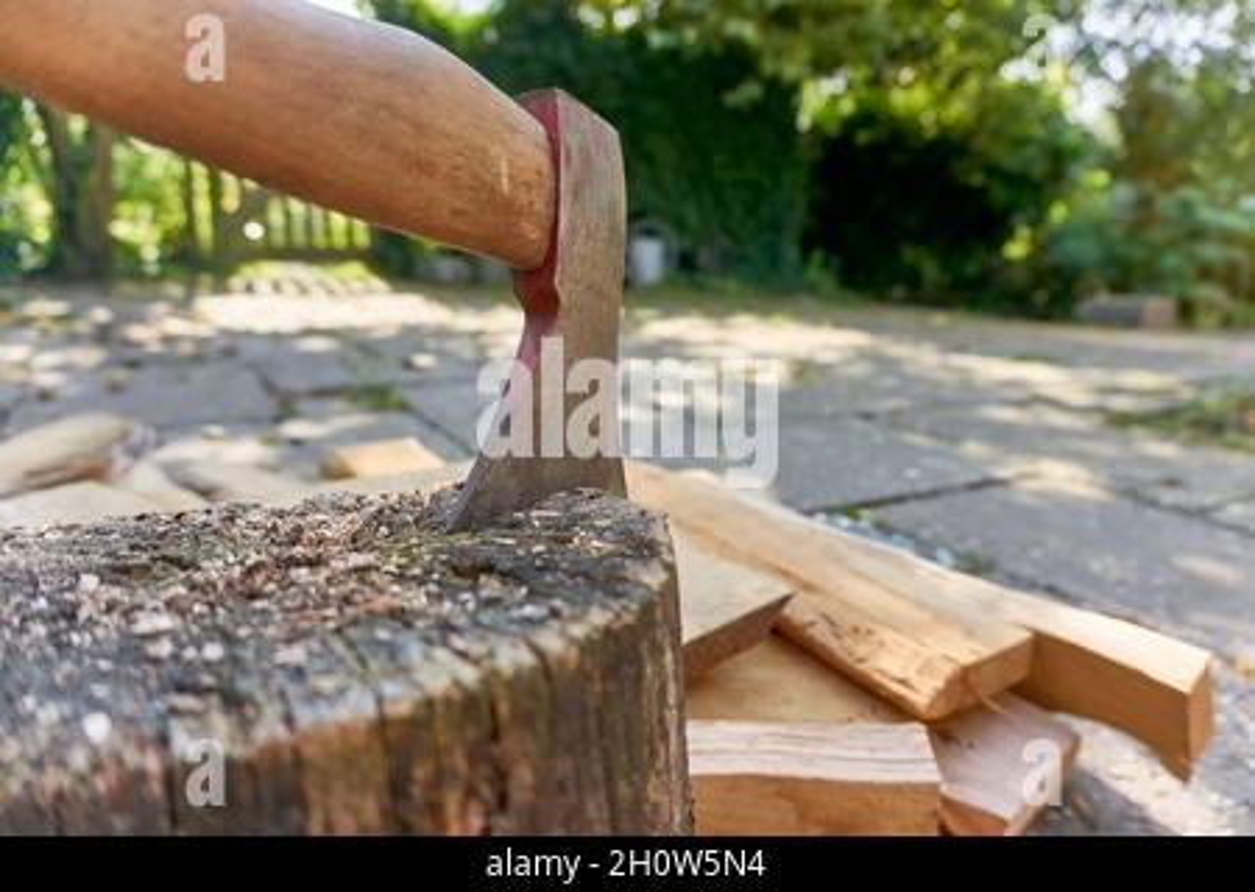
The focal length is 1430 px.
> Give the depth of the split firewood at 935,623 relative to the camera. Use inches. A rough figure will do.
22 inches
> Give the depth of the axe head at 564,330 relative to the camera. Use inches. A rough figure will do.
18 inches
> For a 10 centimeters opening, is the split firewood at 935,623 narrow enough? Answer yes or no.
Yes
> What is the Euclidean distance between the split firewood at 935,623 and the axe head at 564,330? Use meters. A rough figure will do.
0.20 meters
